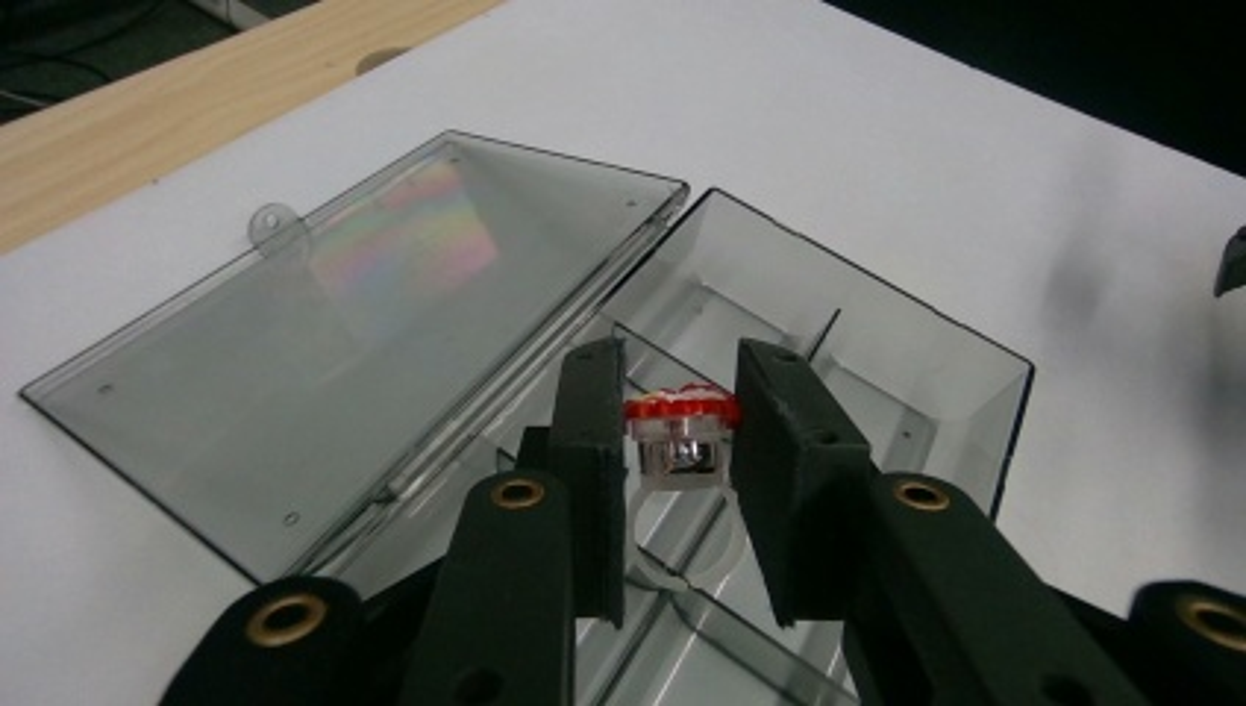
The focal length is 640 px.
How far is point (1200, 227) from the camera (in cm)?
35.0
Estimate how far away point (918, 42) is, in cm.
46.6
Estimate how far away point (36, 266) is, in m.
0.217
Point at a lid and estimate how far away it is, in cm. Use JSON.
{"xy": [263, 404], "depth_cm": 19.8}
